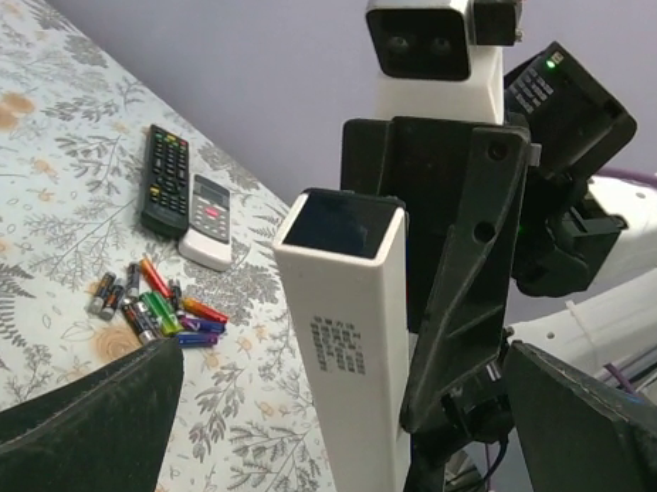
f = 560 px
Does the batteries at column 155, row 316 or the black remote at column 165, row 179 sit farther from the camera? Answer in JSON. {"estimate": "black remote"}
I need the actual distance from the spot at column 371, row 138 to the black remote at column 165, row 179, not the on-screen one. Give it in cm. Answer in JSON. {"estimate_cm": 38.9}
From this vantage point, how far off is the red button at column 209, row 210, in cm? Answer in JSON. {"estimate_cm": 59.9}
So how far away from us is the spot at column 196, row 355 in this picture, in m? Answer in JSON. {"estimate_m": 0.469}
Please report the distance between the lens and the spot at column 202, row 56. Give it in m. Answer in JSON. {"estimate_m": 0.760}
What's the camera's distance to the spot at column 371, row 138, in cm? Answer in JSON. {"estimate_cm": 23.9}
